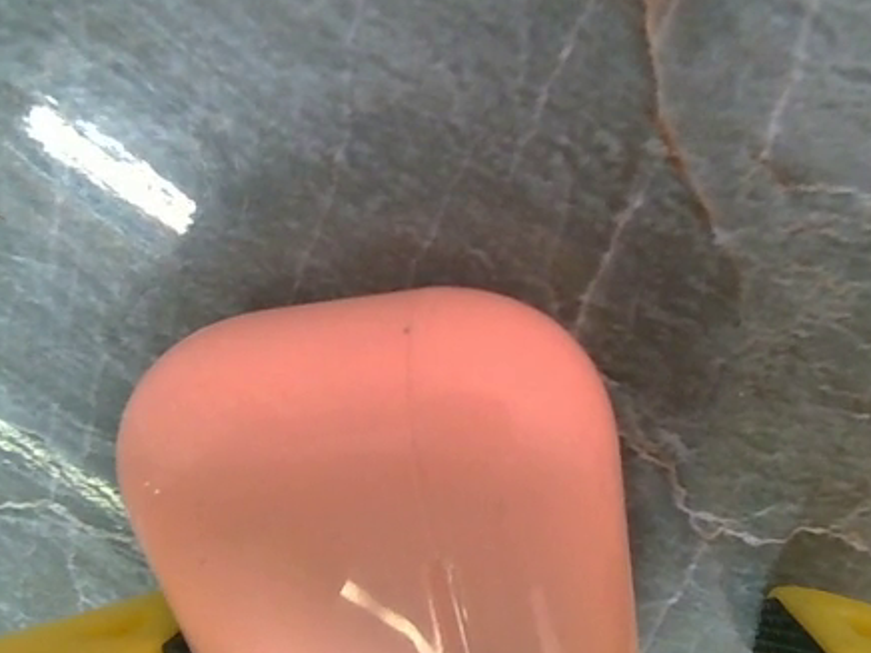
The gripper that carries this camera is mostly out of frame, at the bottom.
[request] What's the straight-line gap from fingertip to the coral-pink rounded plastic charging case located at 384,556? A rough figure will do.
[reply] 3 cm.
